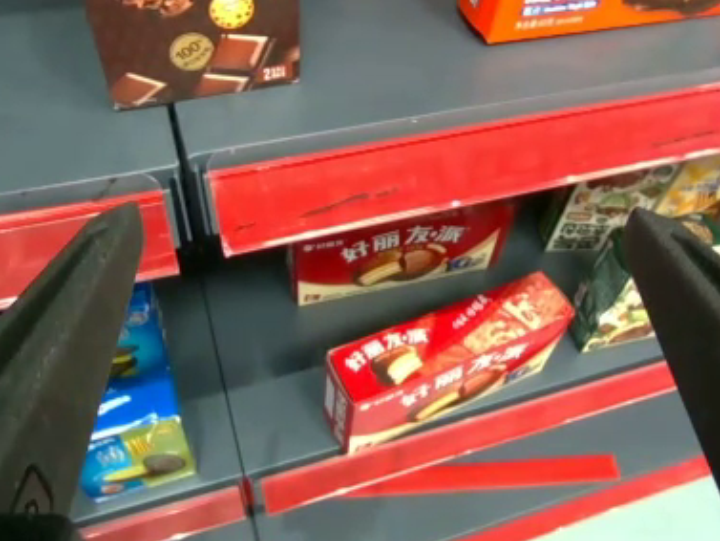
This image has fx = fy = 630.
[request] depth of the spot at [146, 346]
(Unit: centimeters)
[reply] It's roughly 52.2 cm from the lens.
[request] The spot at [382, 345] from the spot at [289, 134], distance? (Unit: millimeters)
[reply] That's roughly 321 mm.
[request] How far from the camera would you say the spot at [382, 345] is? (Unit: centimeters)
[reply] About 55.7 cm from the camera.
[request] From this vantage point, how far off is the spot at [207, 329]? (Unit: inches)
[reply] The spot at [207, 329] sits about 26.5 in away.
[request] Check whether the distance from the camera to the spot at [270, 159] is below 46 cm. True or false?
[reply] True
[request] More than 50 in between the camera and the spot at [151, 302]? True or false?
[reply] False
